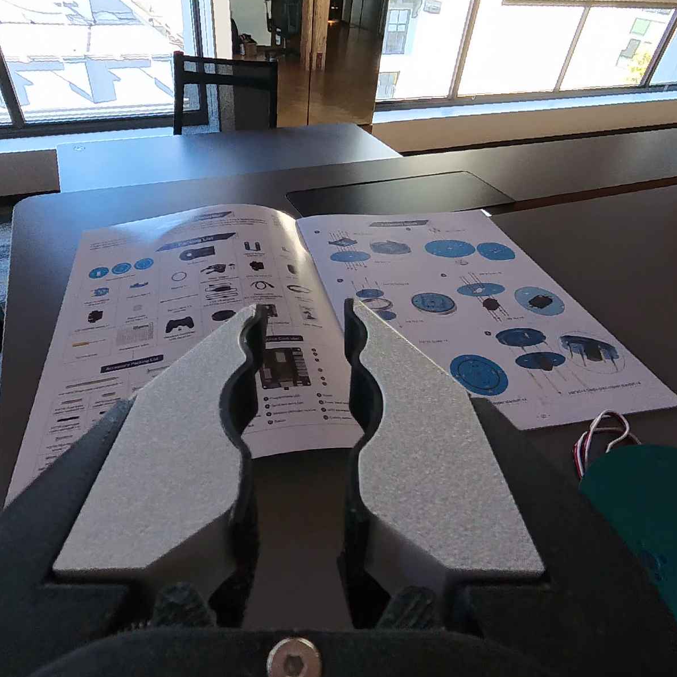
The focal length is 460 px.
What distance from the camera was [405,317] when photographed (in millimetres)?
362

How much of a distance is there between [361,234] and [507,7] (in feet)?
14.414

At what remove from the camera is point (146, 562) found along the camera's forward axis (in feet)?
0.203

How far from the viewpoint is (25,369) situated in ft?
0.932

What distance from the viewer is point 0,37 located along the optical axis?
251.4cm

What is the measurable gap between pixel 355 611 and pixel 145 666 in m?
0.176

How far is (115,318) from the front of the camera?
32.1 centimetres

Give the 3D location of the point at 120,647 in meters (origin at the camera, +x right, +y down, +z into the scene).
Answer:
(-0.025, 0.035, 0.049)

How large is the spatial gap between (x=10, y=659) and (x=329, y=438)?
207mm

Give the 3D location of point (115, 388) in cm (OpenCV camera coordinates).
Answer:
(-13.8, 3.1, 27.2)

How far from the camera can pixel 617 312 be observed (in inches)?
15.77

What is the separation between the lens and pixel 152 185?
50.3 centimetres

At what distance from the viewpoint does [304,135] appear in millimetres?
1912

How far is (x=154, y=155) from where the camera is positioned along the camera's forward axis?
5.293 ft

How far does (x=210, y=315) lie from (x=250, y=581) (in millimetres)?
179

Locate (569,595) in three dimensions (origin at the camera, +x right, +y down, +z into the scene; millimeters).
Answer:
(30, 34, 62)
